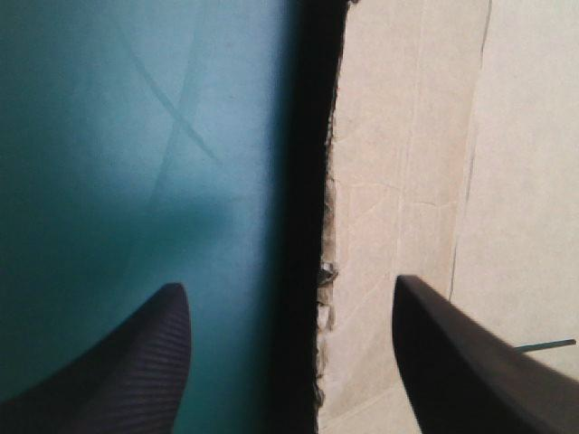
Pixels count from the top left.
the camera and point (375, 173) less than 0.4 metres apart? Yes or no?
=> Yes
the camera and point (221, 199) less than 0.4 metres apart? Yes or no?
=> Yes
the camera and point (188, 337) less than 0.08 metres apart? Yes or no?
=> No
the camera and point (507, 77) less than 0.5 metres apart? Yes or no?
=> Yes
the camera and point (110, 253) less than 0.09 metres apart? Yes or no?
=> No
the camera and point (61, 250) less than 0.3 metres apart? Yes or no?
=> Yes
